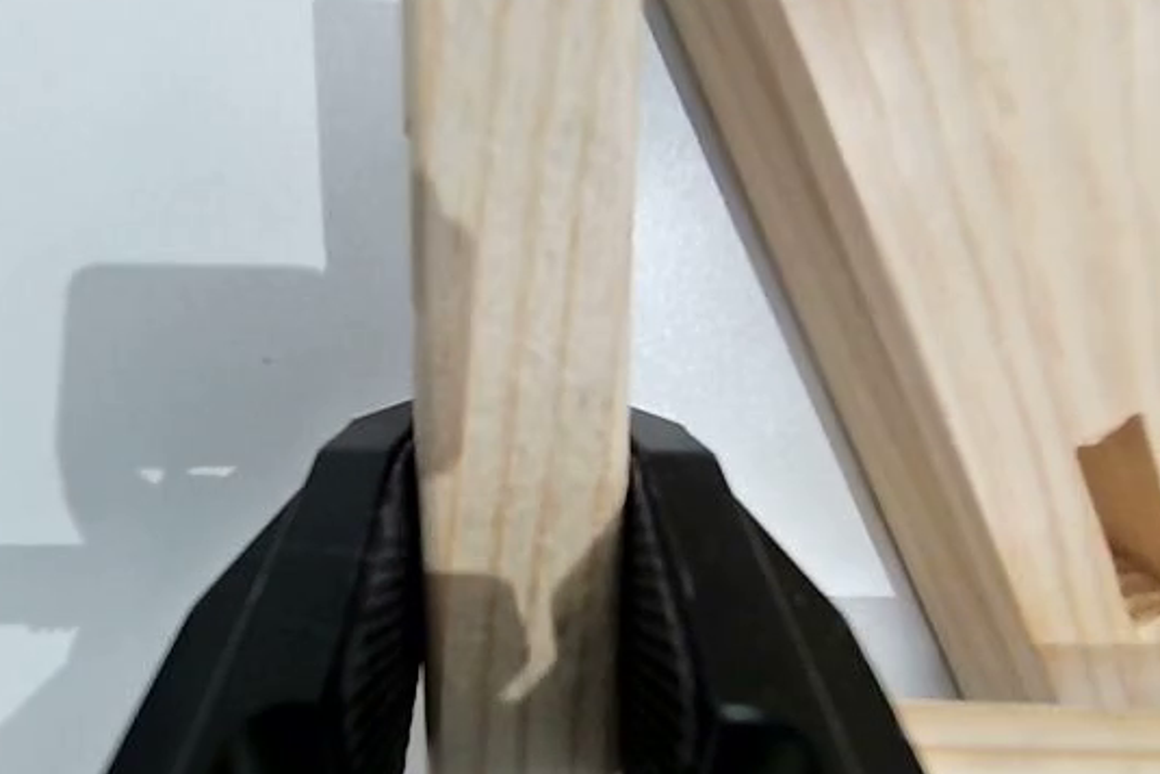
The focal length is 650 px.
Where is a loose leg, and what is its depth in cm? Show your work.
Location: (517, 298)
Endpoints: (417, 383), (627, 383)
Size in the image = 627 − 417 = 210 px
Real size ≈ 2.2 cm
Depth = focal length × real size / size in the image = 650 × 2.2 / 210 = 6.8 cm
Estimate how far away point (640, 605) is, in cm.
6.5
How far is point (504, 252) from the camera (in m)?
0.07
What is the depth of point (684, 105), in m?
0.12
